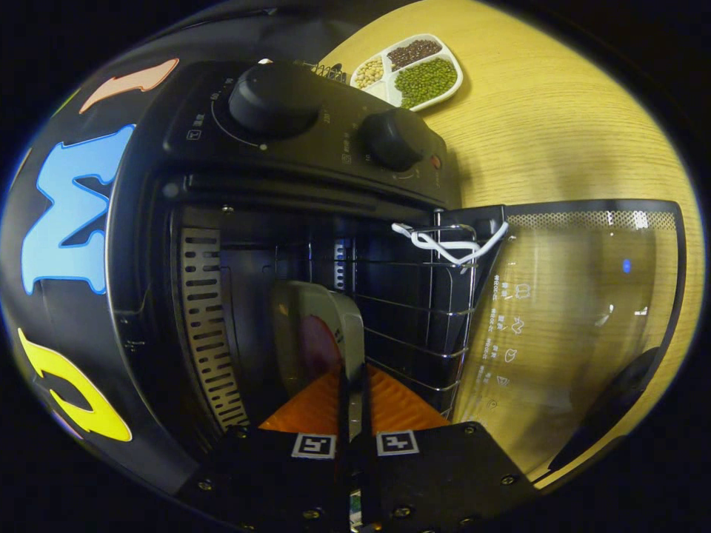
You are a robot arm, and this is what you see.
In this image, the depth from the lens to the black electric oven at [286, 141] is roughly 7.1 cm.
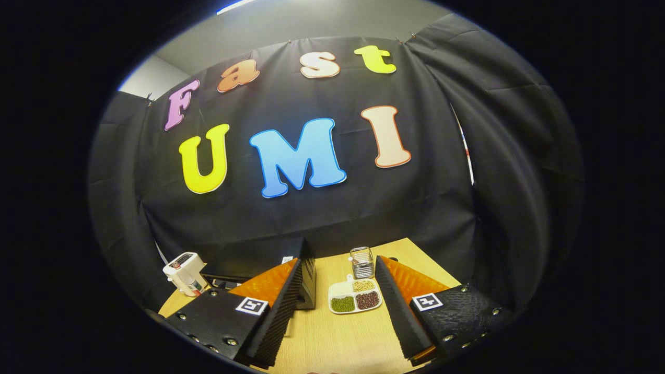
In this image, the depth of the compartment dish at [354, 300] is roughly 37.1 cm.
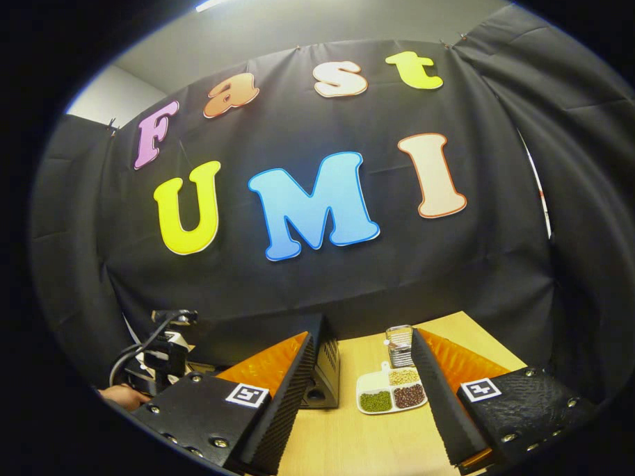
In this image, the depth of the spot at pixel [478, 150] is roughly 52.1 cm.
